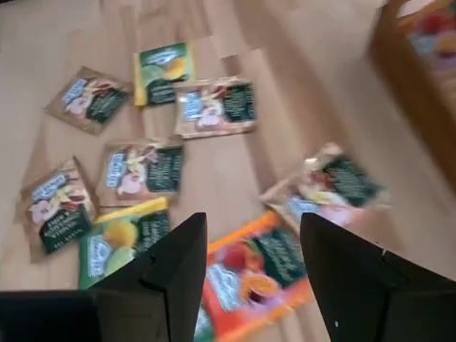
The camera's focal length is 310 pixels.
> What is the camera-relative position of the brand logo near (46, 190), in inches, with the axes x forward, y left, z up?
(10.6, 6.4, -0.7)
